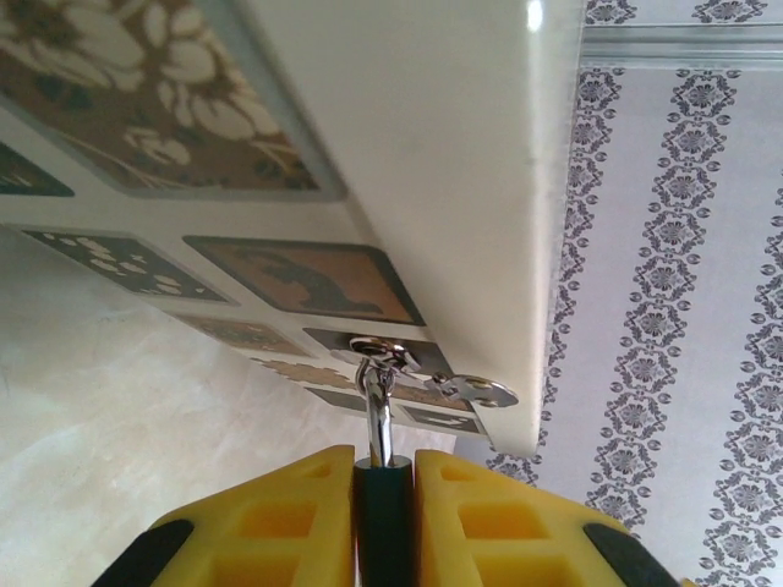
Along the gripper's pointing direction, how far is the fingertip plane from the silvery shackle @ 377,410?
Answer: 0.2 in
